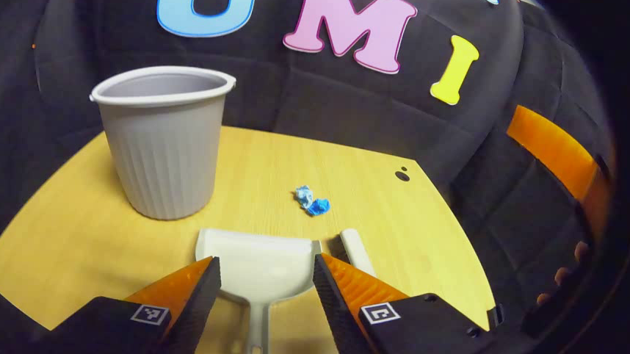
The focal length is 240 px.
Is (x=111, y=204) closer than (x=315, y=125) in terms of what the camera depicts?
Yes

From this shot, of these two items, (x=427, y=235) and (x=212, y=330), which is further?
(x=427, y=235)

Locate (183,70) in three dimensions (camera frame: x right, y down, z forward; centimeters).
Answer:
(-20.4, -20.2, 30.1)

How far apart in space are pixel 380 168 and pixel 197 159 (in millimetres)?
568

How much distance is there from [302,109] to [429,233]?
510 mm

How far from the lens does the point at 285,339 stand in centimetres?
24.8

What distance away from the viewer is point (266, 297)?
282mm

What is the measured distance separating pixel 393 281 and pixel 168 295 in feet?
1.331

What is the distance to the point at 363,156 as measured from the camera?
76.2cm

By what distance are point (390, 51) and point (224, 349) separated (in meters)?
0.806

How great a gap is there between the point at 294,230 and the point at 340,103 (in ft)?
1.430

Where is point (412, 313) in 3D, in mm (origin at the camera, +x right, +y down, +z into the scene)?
(43, 60, 73)

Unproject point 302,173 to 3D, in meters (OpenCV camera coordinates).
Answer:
(-0.030, -0.009, 0.585)

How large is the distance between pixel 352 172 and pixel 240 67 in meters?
0.443

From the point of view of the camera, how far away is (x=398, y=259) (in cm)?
43.6

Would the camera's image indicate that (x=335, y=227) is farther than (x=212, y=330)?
Yes

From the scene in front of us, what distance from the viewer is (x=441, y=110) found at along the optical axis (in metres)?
0.696

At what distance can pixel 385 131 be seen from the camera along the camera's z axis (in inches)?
28.90

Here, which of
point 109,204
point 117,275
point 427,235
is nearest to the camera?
point 117,275

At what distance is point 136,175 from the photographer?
10.26 inches

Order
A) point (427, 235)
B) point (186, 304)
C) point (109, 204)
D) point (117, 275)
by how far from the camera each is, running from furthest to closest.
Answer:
1. point (427, 235)
2. point (109, 204)
3. point (117, 275)
4. point (186, 304)

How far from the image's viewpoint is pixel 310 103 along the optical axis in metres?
0.641

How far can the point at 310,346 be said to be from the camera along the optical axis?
0.247m
